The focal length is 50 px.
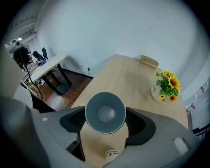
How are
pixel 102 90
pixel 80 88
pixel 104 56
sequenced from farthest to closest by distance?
pixel 80 88, pixel 104 56, pixel 102 90

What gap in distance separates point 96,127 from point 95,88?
0.215m

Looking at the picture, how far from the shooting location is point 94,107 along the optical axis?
91 mm

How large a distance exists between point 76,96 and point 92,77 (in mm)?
634

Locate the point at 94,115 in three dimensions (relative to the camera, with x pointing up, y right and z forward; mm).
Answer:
(-64, -22, 89)

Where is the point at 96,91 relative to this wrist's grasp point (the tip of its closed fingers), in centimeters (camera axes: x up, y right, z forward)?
(1.3, -3.9, 15.5)

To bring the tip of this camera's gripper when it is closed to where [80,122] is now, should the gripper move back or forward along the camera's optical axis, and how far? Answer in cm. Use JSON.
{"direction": "back", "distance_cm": 4.3}

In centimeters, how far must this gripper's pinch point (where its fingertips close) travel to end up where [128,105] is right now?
16.5

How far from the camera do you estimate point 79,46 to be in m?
0.763

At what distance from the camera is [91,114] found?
81 millimetres

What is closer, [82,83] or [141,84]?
[141,84]

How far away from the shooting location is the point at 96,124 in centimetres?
7.5

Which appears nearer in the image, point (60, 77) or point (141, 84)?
point (141, 84)

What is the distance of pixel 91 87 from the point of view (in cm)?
27.5

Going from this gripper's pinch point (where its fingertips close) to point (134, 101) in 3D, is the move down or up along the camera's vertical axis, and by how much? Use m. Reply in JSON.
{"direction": "down", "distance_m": 0.040}

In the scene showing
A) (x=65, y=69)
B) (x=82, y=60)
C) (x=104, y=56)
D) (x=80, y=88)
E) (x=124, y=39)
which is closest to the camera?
(x=124, y=39)

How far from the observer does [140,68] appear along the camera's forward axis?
1.422 ft

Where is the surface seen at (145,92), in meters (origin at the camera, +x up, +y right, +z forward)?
(-0.056, 0.248, 0.256)

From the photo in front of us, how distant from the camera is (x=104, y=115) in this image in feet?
0.316

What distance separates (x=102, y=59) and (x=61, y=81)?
151.3 cm

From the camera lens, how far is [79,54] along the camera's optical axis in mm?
899

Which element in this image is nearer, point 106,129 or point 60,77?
point 106,129

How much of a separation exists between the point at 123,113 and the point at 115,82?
0.234 meters

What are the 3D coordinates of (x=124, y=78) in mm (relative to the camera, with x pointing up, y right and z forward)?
(38, 132, 330)

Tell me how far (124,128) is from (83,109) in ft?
0.630

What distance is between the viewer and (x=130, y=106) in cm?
20.9

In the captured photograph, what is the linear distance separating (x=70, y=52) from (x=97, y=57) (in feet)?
2.530
